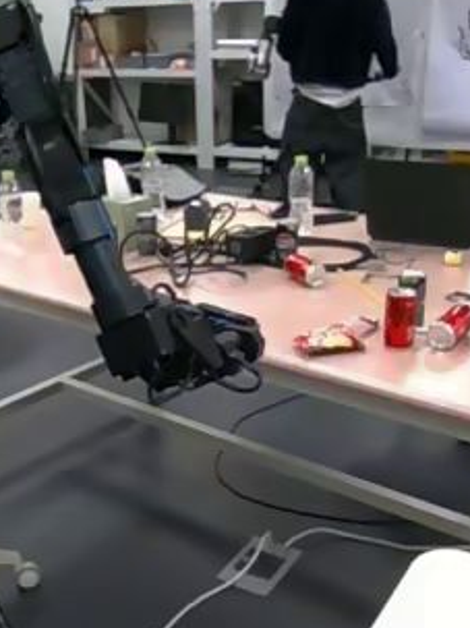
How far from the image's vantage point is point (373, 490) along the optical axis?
206.7 centimetres

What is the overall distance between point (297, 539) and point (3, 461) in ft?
3.532

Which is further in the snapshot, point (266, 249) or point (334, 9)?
point (334, 9)

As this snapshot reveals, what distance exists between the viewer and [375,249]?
2112mm

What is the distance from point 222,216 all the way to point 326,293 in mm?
751

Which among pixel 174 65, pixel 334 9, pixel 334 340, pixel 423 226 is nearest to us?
pixel 334 340

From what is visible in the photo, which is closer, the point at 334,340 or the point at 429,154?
the point at 334,340

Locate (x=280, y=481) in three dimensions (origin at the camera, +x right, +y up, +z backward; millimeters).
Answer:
(137, -511, -2434)

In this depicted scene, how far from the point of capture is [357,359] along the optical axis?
1.443 meters

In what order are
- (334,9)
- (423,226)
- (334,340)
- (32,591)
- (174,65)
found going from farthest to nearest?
(174,65), (334,9), (423,226), (32,591), (334,340)

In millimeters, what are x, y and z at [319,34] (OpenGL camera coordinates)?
(364, 1206, -3712)

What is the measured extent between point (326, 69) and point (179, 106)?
13.400 feet

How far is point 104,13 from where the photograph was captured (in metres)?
7.691

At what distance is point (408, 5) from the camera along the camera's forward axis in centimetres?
589.2

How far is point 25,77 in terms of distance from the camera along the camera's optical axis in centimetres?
55.6

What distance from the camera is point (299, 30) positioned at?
148.01 inches

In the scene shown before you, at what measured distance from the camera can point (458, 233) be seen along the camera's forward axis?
2.094m

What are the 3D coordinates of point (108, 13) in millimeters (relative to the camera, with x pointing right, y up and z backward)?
(-1164, 2718, -7678)

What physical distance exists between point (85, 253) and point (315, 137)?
3.370 meters

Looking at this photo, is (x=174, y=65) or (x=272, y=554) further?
(x=174, y=65)

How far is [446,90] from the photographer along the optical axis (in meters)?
5.925

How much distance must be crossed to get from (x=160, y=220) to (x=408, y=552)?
1.173 metres

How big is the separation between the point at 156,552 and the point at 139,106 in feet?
20.714
